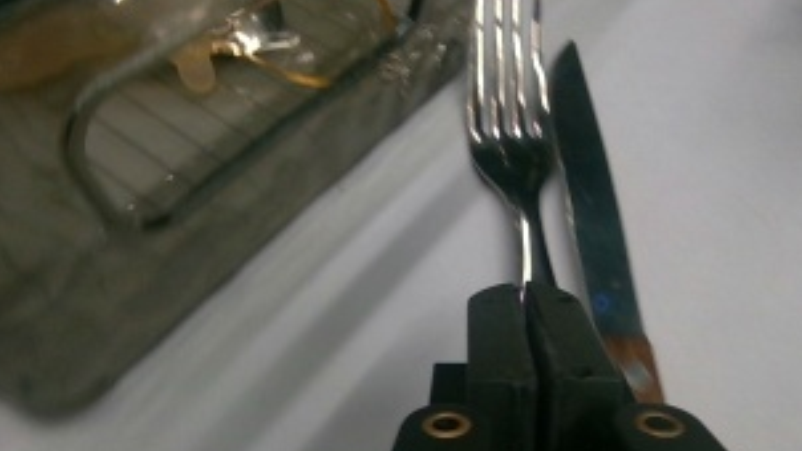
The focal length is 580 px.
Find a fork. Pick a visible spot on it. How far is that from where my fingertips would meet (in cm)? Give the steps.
Where the fingertips would meet: pixel (517, 332), depth: about 11.4 cm
Fork: pixel (508, 99), depth: about 17.1 cm
Forward = object depth - fingertip depth = 17.1 - 11.4 = 5.7 cm
Right of the fingertips: about 0.2 cm
Down from the fingertips: about -6.6 cm
Total distance = sqrt(forward^2 + right^2 + down^2) = sqrt(5.7^2 + 0.2^2 + (-6.6)^2) = 8.7 cm
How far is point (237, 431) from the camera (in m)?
0.120
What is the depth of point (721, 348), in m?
0.141
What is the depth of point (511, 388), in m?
0.075
